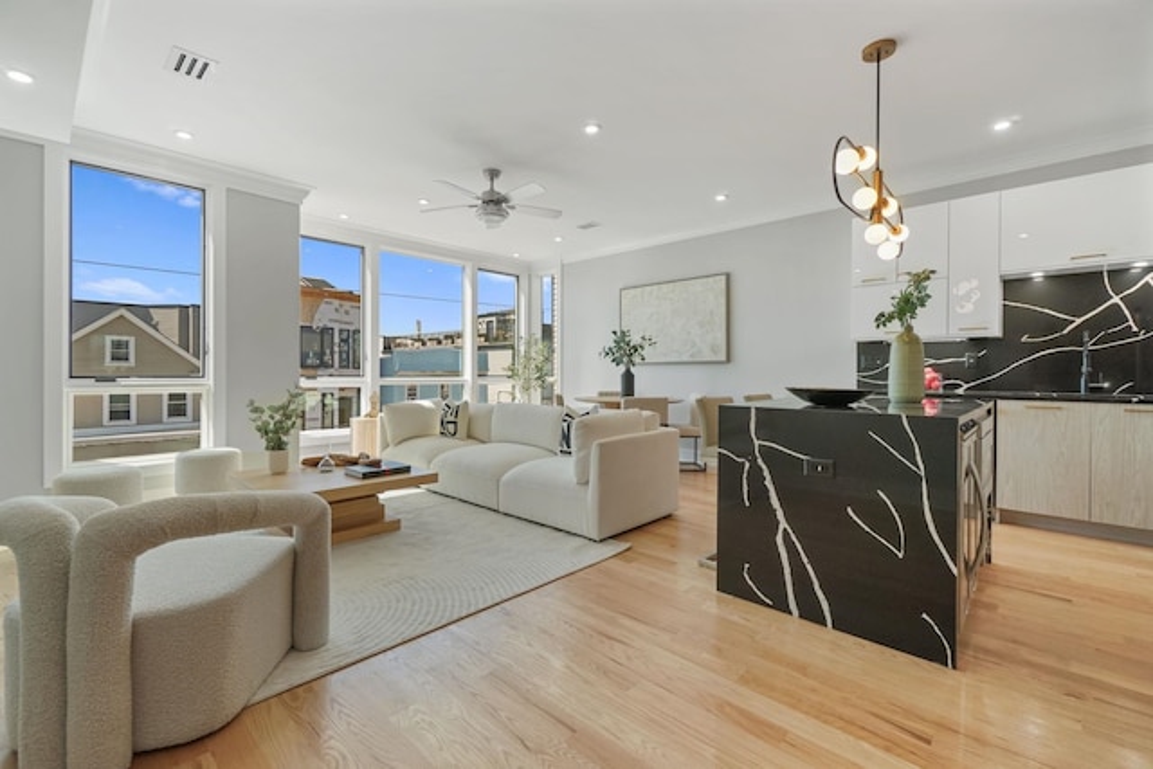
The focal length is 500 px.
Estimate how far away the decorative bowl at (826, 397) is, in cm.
232.2
